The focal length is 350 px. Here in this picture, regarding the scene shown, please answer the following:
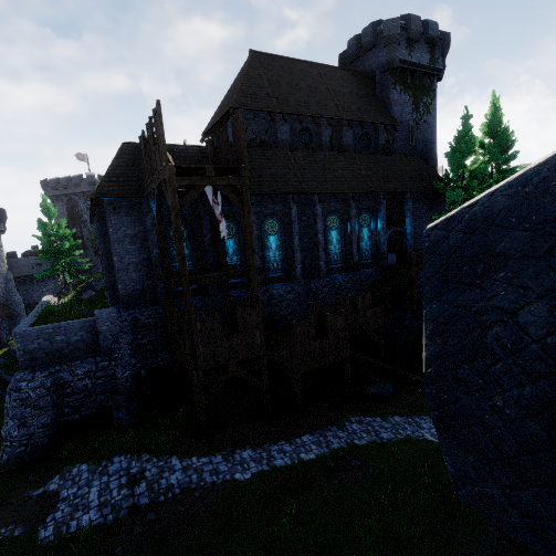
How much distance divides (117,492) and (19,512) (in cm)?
339

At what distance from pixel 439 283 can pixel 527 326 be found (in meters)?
0.55

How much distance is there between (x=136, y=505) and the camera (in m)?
12.1

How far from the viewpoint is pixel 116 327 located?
61.5ft

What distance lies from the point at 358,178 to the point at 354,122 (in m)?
6.16

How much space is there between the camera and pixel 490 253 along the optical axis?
182 centimetres

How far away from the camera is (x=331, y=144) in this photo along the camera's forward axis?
28.4m

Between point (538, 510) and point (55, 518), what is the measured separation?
14848mm

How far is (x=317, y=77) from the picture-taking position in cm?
2978

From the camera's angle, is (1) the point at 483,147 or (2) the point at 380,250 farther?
(1) the point at 483,147

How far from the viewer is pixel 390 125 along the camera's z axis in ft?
102

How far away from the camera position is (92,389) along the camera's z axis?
18.0 meters

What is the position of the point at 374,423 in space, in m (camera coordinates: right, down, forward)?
(4.85, 7.29, 17.19)

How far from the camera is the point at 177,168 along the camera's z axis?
46.2 ft

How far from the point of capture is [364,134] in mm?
30114

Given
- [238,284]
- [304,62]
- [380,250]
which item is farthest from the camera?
[304,62]

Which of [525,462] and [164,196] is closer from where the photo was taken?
[525,462]

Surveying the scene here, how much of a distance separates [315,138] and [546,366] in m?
28.6

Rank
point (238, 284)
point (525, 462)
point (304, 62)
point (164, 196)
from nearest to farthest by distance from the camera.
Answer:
point (525, 462), point (164, 196), point (238, 284), point (304, 62)

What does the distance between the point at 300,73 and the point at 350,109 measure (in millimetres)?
5022

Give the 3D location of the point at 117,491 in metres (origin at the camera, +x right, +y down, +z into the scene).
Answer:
(-5.57, 7.48, 12.59)

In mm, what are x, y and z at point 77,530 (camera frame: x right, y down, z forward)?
(-6288, 7978, 11414)

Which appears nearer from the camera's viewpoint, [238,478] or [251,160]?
[238,478]
